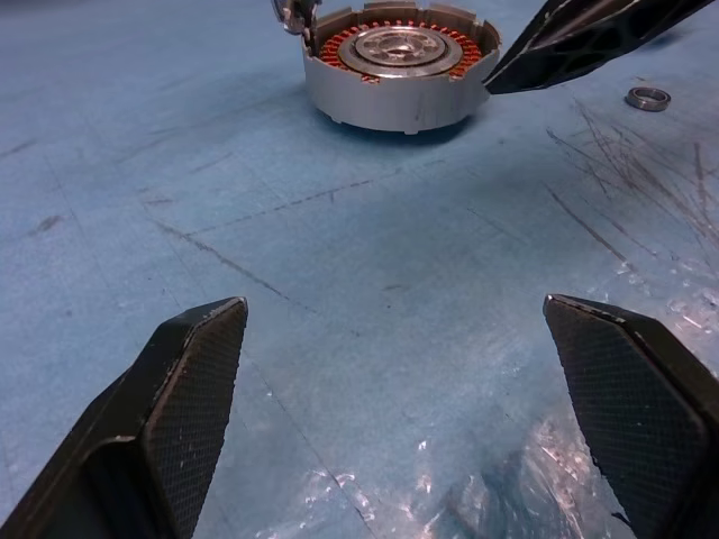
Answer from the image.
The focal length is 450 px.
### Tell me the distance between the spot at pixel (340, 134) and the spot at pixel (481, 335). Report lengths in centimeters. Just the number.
12.3

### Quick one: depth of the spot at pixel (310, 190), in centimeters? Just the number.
18.1

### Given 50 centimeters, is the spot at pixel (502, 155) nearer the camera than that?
Yes

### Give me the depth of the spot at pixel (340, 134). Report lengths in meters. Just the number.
0.210

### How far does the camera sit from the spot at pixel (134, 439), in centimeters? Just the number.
5.6

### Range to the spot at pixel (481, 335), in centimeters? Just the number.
13.3

